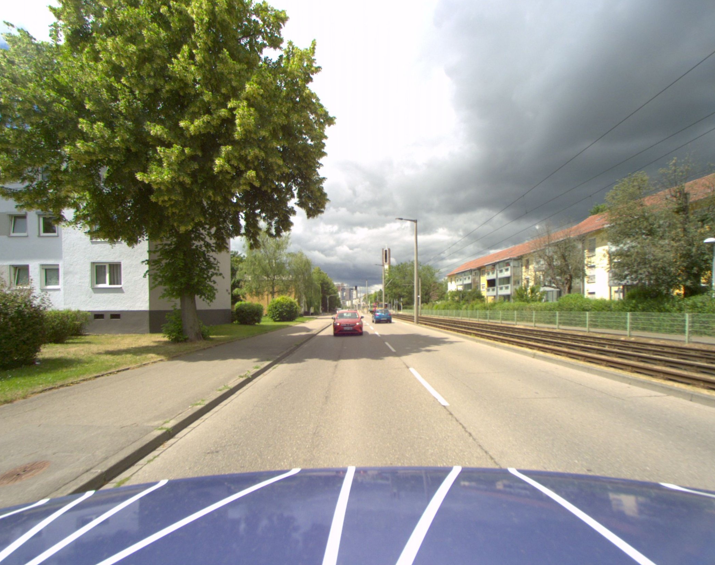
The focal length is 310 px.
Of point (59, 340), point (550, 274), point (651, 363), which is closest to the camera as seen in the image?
point (651, 363)

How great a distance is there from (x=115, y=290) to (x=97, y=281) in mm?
1346

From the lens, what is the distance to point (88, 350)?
406 inches

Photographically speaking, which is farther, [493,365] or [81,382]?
[493,365]

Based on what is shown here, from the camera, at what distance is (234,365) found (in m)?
8.65

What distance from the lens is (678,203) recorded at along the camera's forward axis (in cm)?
1556

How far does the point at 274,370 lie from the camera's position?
336 inches

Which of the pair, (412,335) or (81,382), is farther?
(412,335)

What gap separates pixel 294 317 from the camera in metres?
31.5

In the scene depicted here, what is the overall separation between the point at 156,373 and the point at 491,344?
12.6 m

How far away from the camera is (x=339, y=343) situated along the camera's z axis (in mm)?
14795

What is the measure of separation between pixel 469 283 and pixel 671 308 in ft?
145

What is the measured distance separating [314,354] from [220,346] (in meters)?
3.86

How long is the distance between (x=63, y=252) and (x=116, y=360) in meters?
9.90

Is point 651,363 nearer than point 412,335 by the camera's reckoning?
Yes

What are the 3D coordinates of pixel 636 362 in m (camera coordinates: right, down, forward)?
(8.10, 2.34, 9.05)

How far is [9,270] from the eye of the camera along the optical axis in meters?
15.3

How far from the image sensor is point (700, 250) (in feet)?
46.4

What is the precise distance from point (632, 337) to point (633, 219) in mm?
6390

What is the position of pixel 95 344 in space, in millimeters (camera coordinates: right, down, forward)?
(-10344, 2444, 11964)

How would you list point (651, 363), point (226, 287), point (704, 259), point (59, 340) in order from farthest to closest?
point (226, 287) > point (704, 259) > point (59, 340) > point (651, 363)

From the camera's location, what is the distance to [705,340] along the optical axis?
43.3 ft

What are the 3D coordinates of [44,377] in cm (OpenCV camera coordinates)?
(-675, 204, 645)
